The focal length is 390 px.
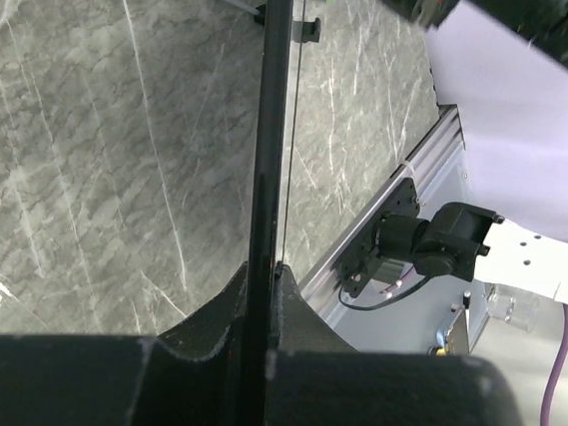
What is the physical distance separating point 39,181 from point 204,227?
0.458 feet

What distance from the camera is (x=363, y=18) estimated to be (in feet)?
1.585

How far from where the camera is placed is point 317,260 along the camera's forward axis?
18.94 inches

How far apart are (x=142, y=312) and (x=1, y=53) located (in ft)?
0.695

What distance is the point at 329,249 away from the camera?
495 millimetres

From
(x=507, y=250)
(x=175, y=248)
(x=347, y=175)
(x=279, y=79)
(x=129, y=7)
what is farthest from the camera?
(x=347, y=175)

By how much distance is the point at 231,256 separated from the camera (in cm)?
38.8

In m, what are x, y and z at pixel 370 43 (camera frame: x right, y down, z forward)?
(0.110, -0.214, 0.499)

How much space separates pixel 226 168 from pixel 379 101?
0.265 metres

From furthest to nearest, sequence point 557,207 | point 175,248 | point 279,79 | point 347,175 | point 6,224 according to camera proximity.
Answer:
point 557,207 > point 347,175 > point 175,248 > point 6,224 > point 279,79

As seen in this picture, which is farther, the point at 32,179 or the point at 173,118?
the point at 173,118

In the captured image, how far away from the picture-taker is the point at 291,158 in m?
0.429

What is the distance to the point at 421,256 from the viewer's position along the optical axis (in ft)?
1.506

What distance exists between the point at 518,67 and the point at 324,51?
33.4 cm

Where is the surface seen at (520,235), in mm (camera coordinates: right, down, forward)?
(252, 24, 415)

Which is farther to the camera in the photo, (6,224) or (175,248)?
(175,248)

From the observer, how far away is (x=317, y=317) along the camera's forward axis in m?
0.091

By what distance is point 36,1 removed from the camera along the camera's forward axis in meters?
0.253

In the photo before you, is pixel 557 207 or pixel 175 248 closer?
pixel 175 248

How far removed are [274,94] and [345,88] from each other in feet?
1.361

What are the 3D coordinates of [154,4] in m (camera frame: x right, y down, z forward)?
(-0.101, -0.162, 0.305)

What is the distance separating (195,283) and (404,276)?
379 mm

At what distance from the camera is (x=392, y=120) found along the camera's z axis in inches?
21.88
